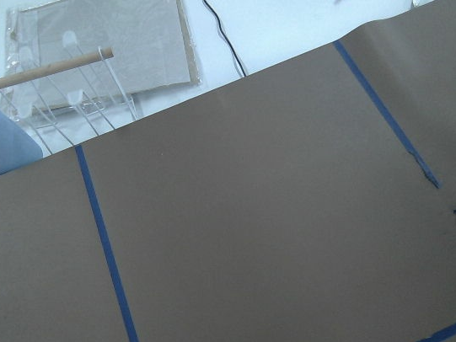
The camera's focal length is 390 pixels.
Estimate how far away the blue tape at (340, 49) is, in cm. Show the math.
Actual size ≈ 25.5 cm
Edge pixels: (335, 41), (438, 188)
Size in pixels = √((438 − 335)² + (188 − 41)²) = 179 px
Distance from the camera = focal length × actual size ÷ size in pixels = 390 × 25.5 ÷ 179 = 55.6 cm
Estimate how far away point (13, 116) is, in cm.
66.7
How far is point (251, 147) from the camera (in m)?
0.527
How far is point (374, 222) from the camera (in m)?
0.474
